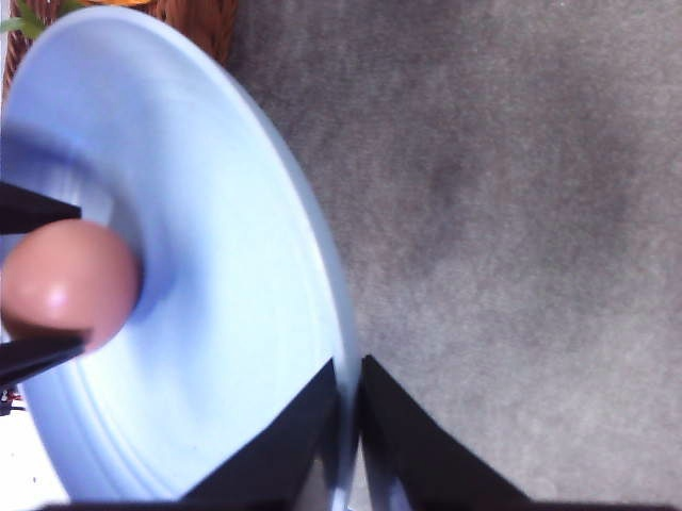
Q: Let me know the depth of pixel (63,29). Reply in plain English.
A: The depth is 14.1 cm.
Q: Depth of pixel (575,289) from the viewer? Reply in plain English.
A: About 18.6 cm from the camera.
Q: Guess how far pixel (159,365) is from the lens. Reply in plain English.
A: Roughly 19.3 cm from the viewpoint.
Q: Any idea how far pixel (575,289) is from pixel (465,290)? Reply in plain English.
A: Around 4.4 cm, point to point.
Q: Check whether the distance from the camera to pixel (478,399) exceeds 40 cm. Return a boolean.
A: False
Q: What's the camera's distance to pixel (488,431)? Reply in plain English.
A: Pixel (488,431) sits about 20.6 cm away.
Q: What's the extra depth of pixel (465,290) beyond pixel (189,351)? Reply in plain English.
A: That's about 3.1 cm.
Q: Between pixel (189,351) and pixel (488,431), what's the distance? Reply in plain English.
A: I get 12.8 cm.
